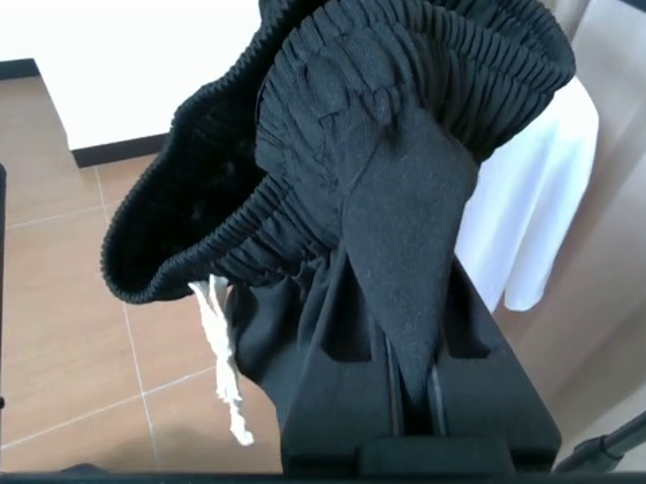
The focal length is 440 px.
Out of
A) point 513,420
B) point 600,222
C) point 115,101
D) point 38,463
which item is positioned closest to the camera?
point 513,420

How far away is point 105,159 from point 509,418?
1.97 metres

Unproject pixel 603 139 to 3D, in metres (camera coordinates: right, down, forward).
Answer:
(0.391, -0.144, 0.567)

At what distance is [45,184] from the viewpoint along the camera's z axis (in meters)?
1.67

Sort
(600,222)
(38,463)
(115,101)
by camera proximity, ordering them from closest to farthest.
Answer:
(600,222)
(38,463)
(115,101)

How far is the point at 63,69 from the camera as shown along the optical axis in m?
1.50

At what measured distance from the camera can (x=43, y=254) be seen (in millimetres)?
1465

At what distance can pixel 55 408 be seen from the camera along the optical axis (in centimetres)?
115.1

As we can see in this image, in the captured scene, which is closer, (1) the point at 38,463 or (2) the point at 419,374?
(2) the point at 419,374

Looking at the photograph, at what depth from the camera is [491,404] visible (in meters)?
0.08

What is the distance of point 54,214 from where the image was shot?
1.58 m

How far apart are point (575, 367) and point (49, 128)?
2.09 m

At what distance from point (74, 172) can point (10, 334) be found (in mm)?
710

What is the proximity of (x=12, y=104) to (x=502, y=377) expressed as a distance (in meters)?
2.41

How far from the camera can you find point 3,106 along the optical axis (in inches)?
76.04

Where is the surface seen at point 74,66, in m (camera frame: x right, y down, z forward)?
(-0.836, -0.594, 1.509)

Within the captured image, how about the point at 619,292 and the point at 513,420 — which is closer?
the point at 513,420

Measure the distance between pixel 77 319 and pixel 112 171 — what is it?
683 mm

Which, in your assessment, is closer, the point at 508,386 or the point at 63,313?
the point at 508,386

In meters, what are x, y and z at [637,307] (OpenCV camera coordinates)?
(0.488, 0.102, 0.627)

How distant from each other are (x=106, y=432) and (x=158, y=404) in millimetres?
130

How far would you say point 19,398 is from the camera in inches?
45.53

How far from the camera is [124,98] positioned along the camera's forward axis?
1.66m
